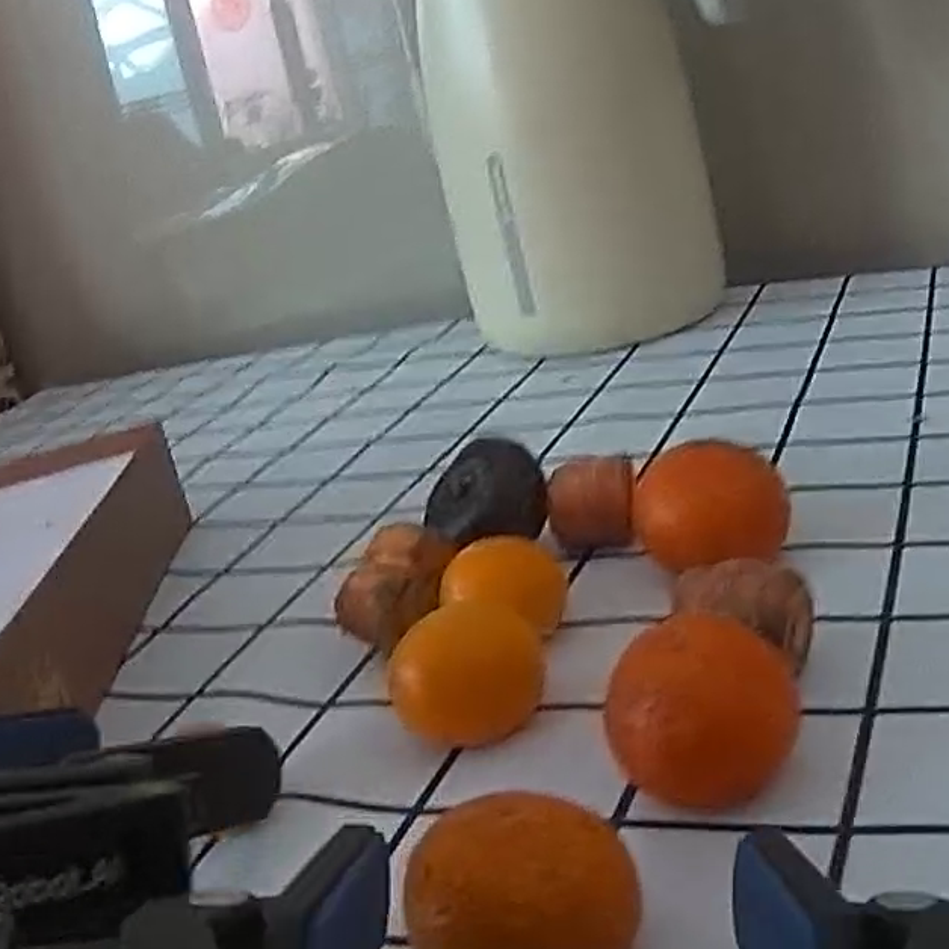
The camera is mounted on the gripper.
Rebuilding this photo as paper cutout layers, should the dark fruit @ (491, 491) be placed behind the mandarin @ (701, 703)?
yes
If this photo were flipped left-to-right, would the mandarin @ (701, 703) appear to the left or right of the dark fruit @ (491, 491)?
left
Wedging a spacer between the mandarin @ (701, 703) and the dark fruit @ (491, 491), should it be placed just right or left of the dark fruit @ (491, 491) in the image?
right
